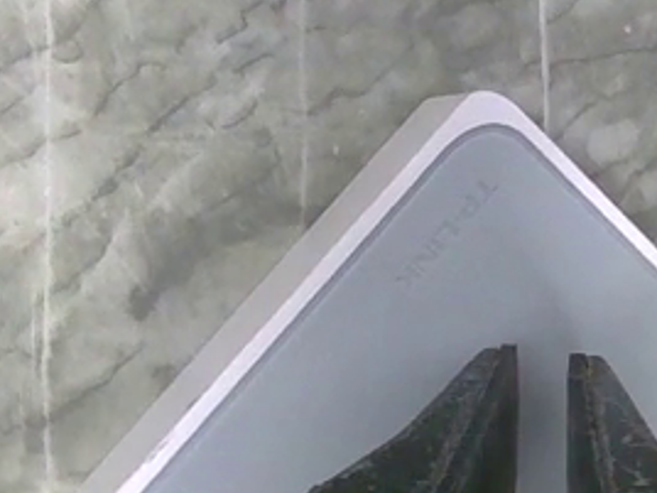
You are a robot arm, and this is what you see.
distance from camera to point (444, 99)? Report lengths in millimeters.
Roughly 158 millimeters.

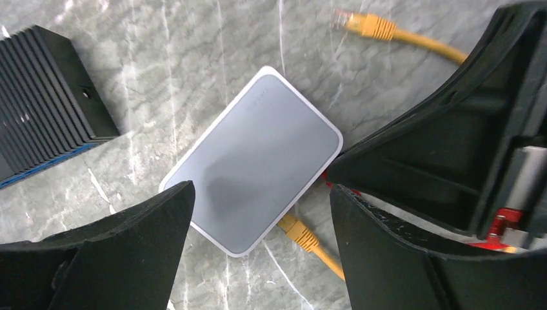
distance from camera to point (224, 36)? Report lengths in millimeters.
Roughly 180 millimeters.

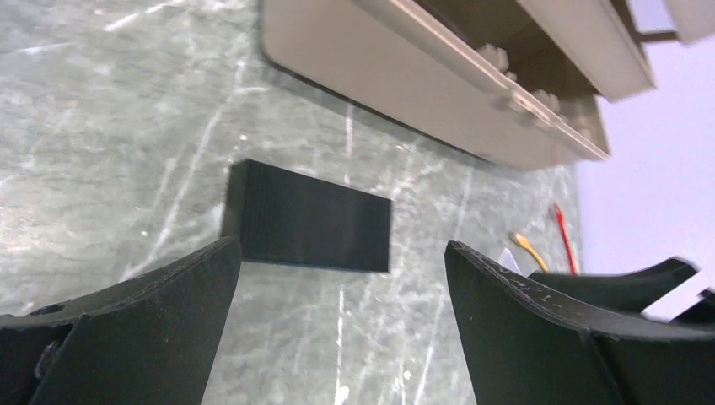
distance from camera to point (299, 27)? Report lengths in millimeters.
Roughly 229 millimeters.

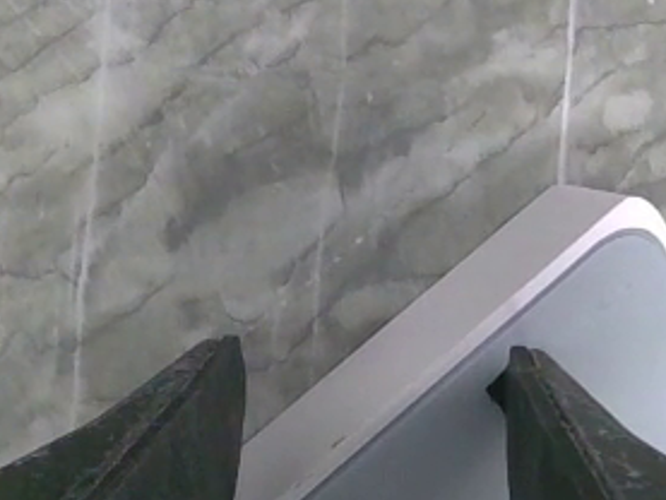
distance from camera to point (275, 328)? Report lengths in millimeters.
Roughly 161 millimeters.

